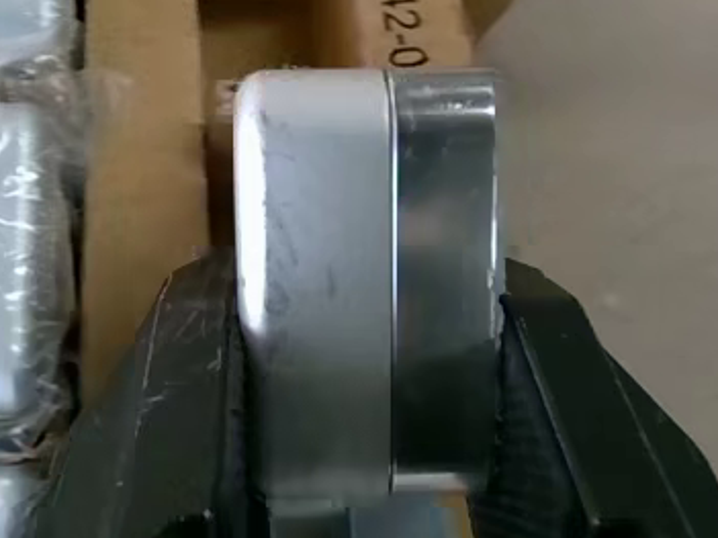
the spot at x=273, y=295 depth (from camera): 72 mm
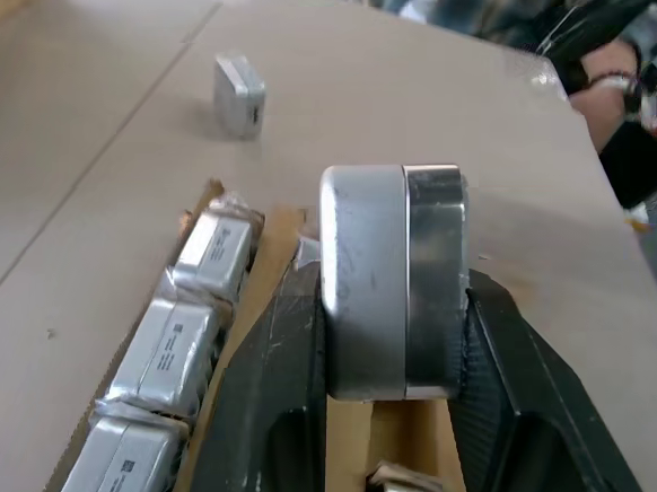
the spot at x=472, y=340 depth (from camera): 70 mm
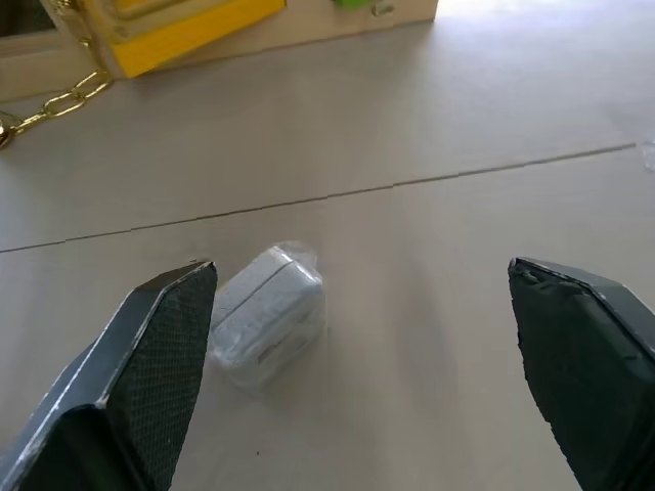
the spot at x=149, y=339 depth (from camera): 64 mm
